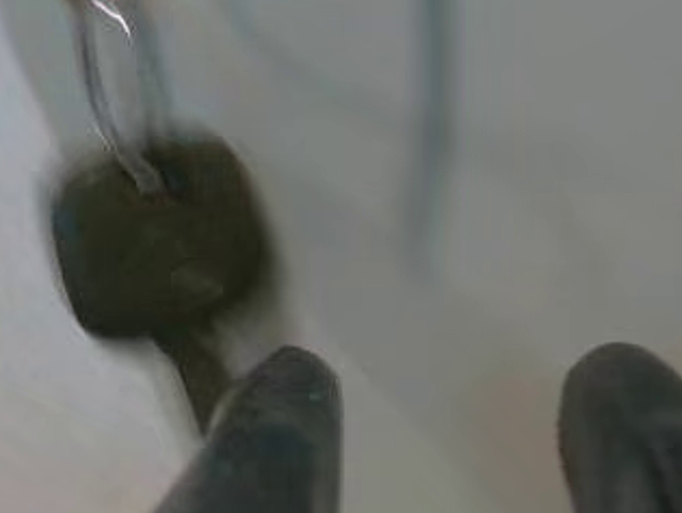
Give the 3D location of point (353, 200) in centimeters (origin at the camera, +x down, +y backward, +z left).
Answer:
(-0.8, -12.7, -0.2)

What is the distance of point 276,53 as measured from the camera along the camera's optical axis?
0.13 m

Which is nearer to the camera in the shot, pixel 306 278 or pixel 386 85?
pixel 386 85

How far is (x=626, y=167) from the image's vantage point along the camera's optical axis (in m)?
0.10

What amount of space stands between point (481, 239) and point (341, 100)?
0.03 meters

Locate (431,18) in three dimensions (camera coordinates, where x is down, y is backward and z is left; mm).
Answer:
(-28, -108, -11)

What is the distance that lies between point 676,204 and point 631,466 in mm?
32

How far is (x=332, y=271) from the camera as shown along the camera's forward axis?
5.31 inches

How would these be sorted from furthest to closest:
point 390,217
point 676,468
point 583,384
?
1. point 390,217
2. point 583,384
3. point 676,468

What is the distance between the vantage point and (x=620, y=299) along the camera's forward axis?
10.3 centimetres

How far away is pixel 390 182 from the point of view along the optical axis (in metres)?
0.12

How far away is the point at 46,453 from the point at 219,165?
134 millimetres

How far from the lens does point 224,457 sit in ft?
0.24

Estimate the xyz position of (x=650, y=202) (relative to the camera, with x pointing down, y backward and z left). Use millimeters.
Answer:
(-6, -96, -34)

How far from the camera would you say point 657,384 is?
91 mm

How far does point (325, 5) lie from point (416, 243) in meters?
0.03

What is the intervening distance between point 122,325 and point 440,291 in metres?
0.05

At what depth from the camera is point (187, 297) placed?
0.467ft

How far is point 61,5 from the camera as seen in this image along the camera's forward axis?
157 mm

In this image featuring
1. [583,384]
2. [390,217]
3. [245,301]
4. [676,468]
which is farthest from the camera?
[245,301]

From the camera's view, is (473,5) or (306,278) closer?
(473,5)

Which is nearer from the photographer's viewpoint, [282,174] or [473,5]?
[473,5]
